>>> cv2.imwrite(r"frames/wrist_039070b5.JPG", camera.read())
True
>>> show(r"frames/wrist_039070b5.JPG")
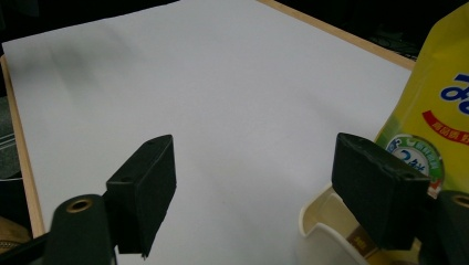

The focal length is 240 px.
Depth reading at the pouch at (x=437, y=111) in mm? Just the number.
132
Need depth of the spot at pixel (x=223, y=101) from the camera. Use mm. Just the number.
327
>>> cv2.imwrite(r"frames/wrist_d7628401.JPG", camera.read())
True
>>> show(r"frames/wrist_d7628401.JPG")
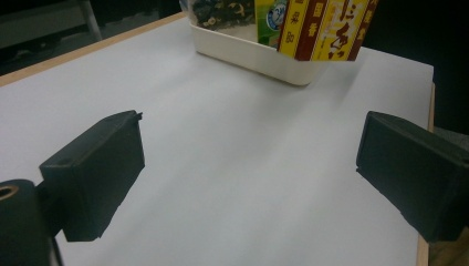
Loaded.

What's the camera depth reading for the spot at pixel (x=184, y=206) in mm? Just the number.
210
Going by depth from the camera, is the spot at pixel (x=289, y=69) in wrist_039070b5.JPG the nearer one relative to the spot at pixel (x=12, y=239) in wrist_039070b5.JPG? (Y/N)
N
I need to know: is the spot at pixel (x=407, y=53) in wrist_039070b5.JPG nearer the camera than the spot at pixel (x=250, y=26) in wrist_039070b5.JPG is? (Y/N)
N
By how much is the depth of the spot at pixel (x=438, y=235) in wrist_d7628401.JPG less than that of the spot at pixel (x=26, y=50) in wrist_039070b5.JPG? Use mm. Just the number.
348
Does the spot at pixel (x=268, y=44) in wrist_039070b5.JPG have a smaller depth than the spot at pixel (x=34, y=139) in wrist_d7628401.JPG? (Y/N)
N
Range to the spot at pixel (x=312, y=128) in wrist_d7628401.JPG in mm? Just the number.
293
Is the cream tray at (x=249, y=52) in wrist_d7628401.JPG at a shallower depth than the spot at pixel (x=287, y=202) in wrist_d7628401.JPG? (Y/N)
N
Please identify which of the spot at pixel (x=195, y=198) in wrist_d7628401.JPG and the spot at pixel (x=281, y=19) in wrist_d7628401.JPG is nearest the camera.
spot at pixel (x=195, y=198) in wrist_d7628401.JPG
